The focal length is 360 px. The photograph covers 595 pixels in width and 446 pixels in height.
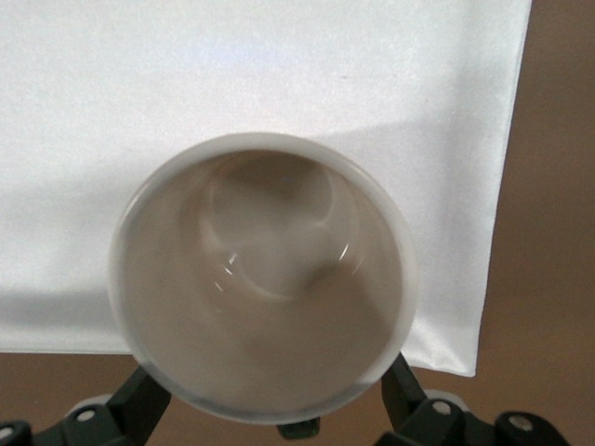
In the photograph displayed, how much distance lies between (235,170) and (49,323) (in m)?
0.140

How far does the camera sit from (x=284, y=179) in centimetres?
17.3

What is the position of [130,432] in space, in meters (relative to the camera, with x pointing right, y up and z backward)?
(-0.053, -0.066, -0.112)

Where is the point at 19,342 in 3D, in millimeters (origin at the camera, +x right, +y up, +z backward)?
(-160, -67, -203)

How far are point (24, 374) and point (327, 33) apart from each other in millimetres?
256

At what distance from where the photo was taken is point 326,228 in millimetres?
179

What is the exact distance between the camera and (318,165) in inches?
6.69

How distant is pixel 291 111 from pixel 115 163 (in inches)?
3.59

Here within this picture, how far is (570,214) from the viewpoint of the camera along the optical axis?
7.38 inches

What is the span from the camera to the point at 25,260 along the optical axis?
19.0 cm

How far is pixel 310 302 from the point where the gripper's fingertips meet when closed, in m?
0.030

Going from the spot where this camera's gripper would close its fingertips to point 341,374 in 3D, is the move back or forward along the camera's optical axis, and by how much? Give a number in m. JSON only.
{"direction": "back", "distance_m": 0.037}

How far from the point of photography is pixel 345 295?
0.165m

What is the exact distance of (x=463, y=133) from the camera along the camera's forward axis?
0.173 meters

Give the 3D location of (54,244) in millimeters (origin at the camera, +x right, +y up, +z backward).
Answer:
(-130, -11, -188)

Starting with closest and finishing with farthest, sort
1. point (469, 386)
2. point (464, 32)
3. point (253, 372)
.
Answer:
point (253, 372) < point (464, 32) < point (469, 386)

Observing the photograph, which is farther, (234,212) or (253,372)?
(234,212)

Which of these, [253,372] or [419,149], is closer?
[253,372]

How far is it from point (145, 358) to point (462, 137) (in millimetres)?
165

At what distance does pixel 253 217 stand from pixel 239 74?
0.068 metres

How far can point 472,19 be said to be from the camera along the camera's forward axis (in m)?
0.161

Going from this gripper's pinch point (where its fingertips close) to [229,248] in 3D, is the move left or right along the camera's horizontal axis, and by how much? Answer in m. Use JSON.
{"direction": "left", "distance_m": 0.025}

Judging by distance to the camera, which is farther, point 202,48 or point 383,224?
point 202,48

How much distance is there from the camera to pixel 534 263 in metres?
0.195

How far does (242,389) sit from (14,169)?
0.159 meters

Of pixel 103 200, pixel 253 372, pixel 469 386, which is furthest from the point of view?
pixel 469 386

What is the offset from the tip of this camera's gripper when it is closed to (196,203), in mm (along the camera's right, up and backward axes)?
(-38, 69, -5)
